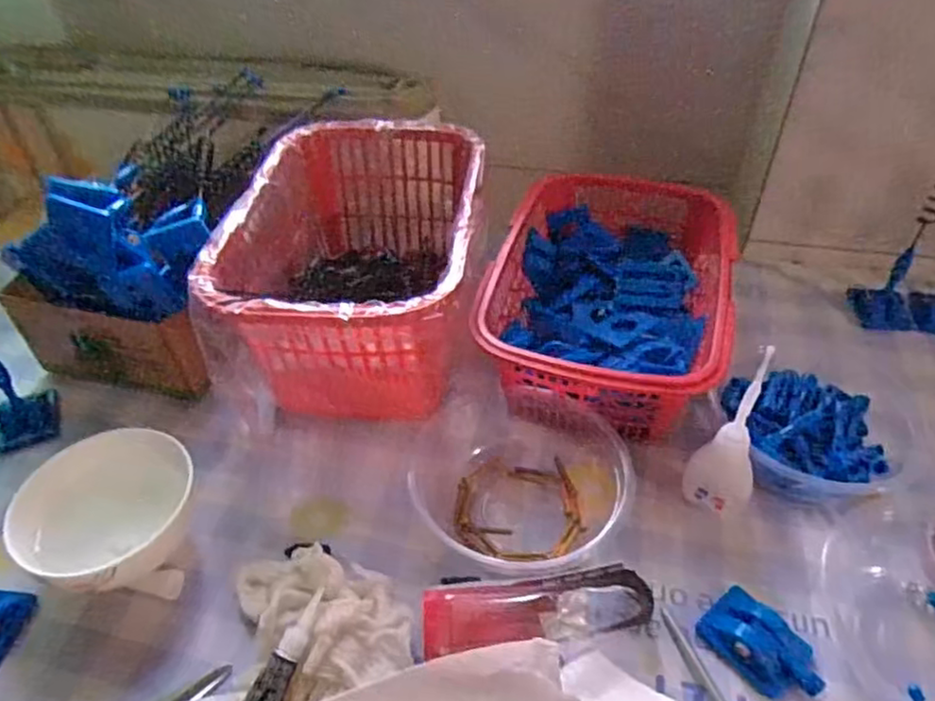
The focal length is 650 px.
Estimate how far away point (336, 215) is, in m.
0.406
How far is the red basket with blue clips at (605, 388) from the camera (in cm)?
45.2
